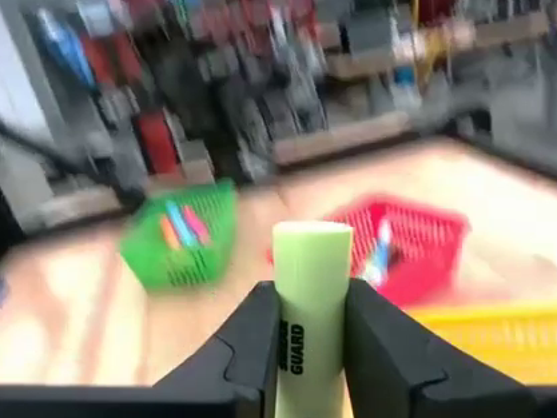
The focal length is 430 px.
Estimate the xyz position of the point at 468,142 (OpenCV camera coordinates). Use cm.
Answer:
(29.5, -10.4, 69.1)

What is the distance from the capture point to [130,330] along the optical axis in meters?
0.43

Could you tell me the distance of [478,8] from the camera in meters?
2.96

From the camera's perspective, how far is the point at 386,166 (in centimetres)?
69.3

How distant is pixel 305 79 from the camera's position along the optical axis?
2.16 metres

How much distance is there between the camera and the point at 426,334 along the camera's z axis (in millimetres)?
75

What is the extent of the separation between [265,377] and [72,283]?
0.56m

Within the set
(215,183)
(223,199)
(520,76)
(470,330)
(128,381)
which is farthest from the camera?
(520,76)

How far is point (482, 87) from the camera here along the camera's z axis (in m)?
3.80

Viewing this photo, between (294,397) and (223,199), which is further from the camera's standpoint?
(223,199)

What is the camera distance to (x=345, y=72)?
2180 mm

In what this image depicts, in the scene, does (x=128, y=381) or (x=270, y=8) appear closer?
(x=128, y=381)

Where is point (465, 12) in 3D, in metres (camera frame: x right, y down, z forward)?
(1.239, -1.304, 2.964)

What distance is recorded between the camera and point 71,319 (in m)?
0.47

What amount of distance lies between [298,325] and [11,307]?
55.2 cm

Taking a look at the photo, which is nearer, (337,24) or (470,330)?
(470,330)

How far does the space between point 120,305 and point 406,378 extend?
466mm

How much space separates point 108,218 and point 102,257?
0.10 meters

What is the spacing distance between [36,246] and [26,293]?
13.3cm

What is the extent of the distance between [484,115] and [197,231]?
0.52 meters

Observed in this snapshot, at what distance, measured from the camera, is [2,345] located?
1.467 ft

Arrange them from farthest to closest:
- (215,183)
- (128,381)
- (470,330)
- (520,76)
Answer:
(520,76), (215,183), (128,381), (470,330)

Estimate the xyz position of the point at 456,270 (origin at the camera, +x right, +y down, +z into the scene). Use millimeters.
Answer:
(167, 58, 413)
